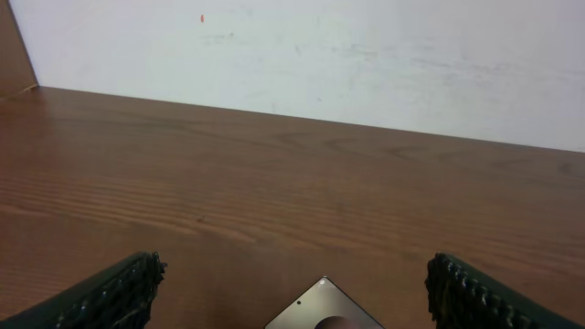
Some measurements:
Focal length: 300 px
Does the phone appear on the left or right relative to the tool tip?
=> In the photo, the phone is found to the right of the gripper.
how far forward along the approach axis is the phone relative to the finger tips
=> In the gripper's forward direction, the gap from the tips to the phone measures 9.9 cm.
